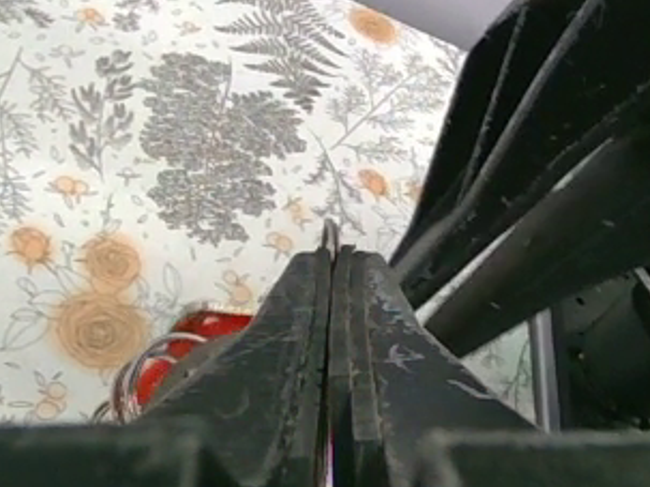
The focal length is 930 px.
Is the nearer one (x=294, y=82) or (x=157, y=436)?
(x=157, y=436)

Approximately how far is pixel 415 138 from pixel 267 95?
108mm

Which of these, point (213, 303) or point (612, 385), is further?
point (612, 385)

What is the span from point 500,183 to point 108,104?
0.398 m

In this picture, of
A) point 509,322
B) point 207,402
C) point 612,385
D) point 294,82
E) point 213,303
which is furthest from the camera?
point 294,82

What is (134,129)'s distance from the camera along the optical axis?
525 mm

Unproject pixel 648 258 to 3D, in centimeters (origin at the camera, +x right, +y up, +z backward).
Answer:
(6.0, -0.3, -17.0)

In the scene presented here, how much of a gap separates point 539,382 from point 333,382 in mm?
458

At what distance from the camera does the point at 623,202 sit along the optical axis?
16.6 cm

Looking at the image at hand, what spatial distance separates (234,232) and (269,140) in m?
0.084

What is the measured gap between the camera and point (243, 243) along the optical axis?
1.658ft

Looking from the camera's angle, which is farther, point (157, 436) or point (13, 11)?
point (13, 11)

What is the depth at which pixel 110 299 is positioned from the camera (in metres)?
0.448

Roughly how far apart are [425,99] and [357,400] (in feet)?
1.960

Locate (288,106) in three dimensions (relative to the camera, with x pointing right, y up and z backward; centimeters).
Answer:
(-2.3, 9.0, -59.5)

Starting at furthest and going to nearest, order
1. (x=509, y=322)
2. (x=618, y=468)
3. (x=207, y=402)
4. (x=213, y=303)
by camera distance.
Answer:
(x=213, y=303) > (x=509, y=322) > (x=207, y=402) > (x=618, y=468)

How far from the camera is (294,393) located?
87 millimetres

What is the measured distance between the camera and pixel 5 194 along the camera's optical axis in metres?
0.461

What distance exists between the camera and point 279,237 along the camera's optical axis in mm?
520

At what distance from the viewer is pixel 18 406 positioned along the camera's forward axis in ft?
1.300

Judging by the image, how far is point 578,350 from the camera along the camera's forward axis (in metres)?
0.538

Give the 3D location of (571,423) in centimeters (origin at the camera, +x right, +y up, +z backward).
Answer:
(13.5, -9.8, -51.2)
